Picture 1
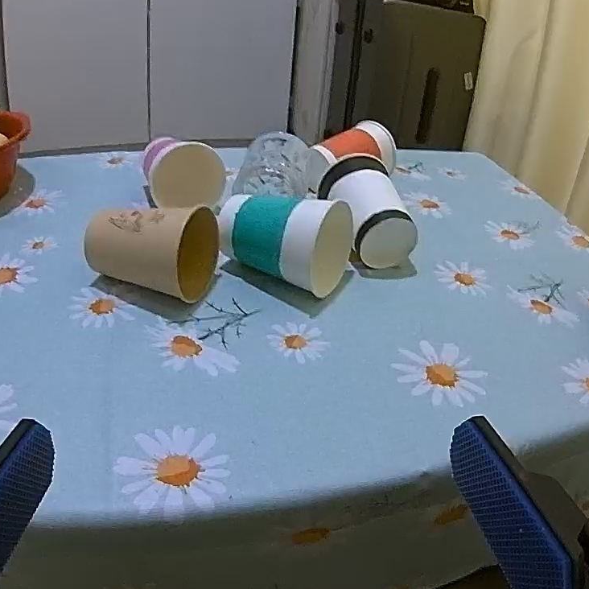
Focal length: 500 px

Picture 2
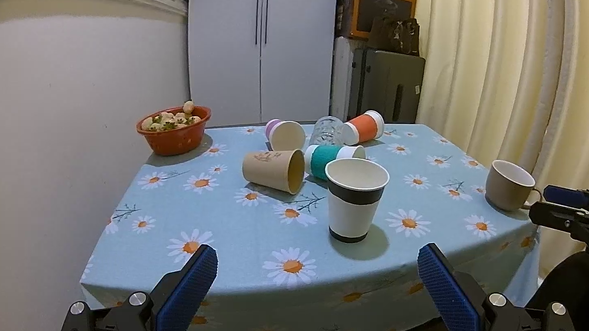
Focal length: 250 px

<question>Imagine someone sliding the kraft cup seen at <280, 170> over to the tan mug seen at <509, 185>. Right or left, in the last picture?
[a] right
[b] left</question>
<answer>[a] right</answer>
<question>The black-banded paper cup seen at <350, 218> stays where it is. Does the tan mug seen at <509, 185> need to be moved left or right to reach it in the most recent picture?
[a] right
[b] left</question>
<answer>[b] left</answer>
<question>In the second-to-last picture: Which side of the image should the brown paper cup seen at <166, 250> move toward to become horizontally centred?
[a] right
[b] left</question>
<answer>[a] right</answer>
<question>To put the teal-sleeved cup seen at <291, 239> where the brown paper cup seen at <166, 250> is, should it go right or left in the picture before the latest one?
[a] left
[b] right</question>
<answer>[a] left</answer>
